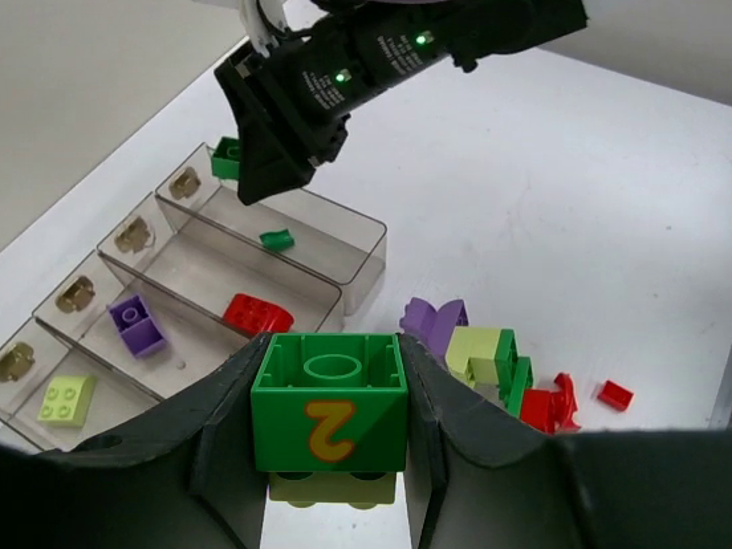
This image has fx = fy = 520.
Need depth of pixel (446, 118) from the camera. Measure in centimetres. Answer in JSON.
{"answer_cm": 65.1}
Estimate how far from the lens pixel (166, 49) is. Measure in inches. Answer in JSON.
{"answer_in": 25.4}
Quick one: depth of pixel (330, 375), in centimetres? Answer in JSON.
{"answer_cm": 12.5}
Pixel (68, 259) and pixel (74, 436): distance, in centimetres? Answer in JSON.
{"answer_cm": 20.2}
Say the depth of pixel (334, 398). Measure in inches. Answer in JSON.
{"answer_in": 4.0}
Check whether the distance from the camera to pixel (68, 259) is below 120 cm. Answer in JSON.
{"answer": true}
